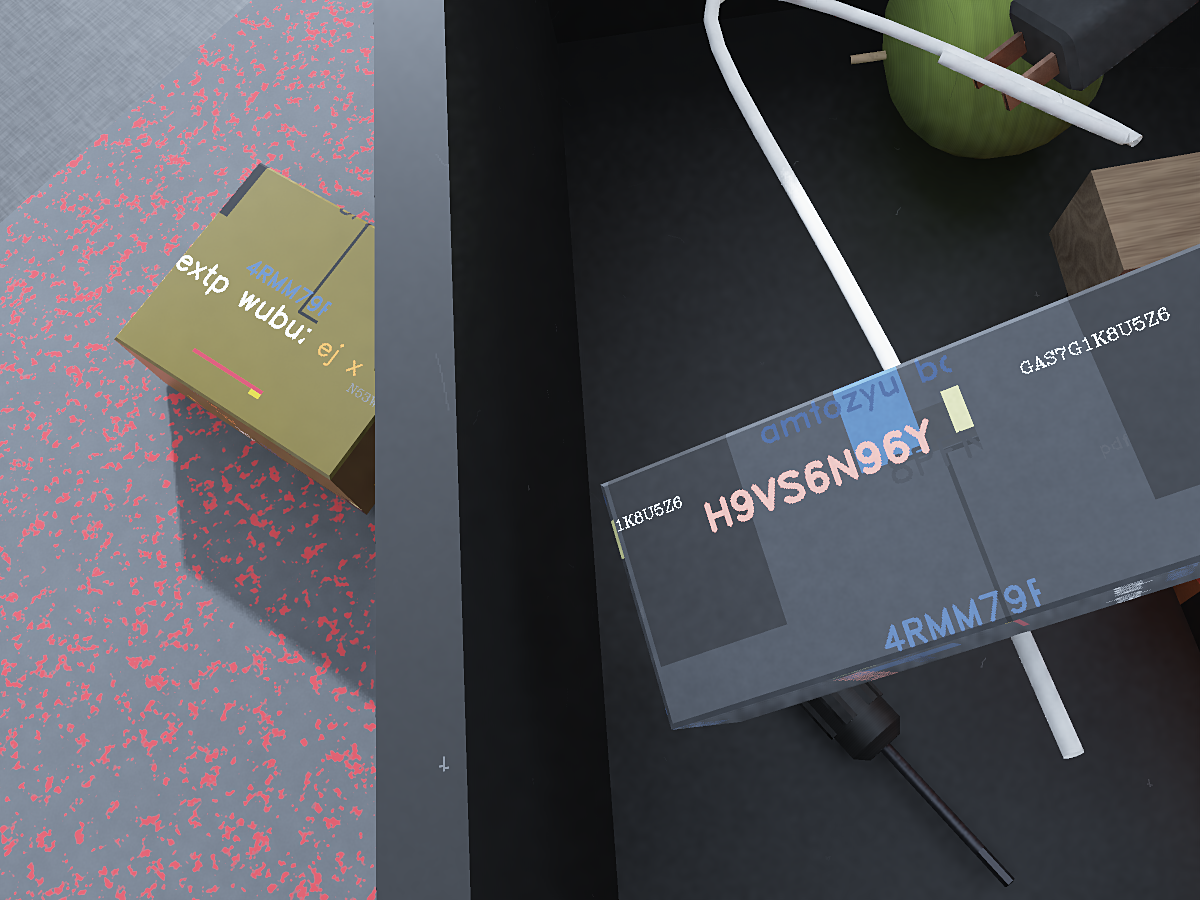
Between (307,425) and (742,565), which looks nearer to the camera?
(742,565)

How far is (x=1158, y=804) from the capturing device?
0.976 feet

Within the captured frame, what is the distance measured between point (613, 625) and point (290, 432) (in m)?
0.10

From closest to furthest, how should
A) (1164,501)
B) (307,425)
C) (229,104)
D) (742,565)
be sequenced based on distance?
1. (1164,501)
2. (742,565)
3. (307,425)
4. (229,104)

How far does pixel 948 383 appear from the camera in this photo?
0.18 meters

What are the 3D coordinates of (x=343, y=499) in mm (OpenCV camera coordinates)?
(-77, 15, 357)

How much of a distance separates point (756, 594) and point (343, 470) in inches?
6.86

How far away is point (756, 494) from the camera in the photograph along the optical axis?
0.612 feet

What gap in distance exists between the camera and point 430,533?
16.9 centimetres

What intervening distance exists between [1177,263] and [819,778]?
7.22 inches

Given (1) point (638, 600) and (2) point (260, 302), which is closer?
(1) point (638, 600)

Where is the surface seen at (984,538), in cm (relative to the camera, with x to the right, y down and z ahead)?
(5.6, 1.3, 17.2)

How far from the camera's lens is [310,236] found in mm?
353

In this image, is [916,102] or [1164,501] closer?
[1164,501]

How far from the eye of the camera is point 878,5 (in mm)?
393

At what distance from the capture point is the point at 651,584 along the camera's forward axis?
19.1cm

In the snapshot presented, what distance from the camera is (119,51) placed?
4.535ft

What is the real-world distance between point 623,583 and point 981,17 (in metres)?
0.18

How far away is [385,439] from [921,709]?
19.4cm

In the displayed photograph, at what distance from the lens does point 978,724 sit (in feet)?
1.02

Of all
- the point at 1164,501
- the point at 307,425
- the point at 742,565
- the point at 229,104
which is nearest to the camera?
the point at 1164,501

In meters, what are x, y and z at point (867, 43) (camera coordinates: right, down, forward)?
(0.088, -0.134, 0.388)

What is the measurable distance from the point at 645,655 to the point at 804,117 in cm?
18.1
